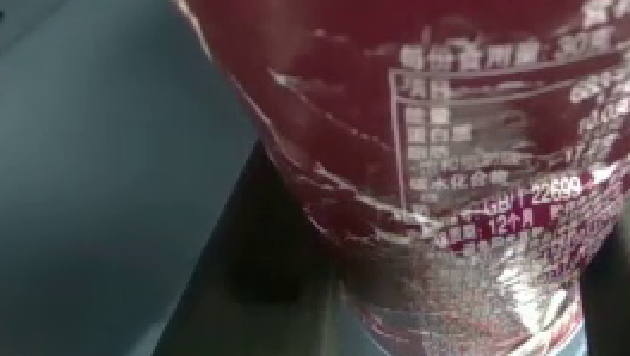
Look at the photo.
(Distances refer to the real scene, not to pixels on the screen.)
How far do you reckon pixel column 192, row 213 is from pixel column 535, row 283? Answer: 0.232 m
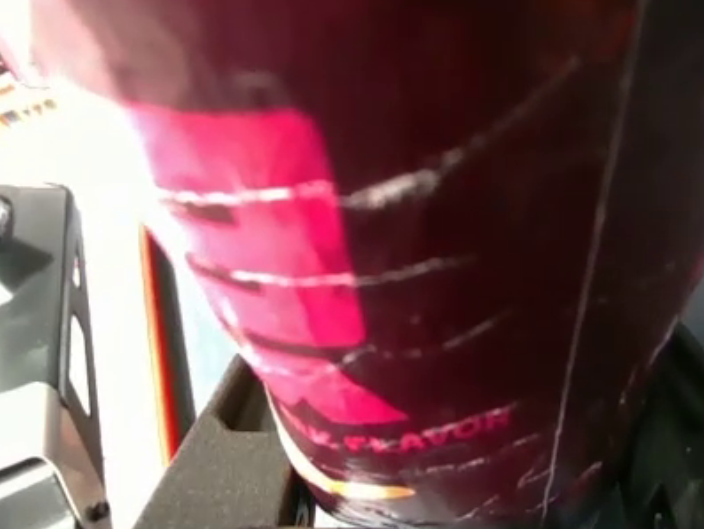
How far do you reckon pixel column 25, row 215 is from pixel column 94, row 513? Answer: 0.226 m
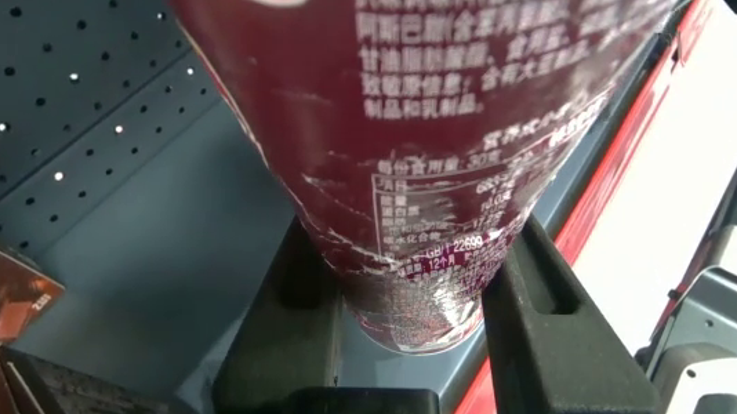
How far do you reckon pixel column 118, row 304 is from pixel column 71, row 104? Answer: 0.133 m
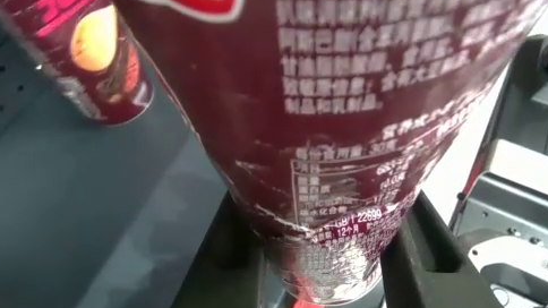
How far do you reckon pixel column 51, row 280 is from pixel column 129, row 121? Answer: 0.139 m
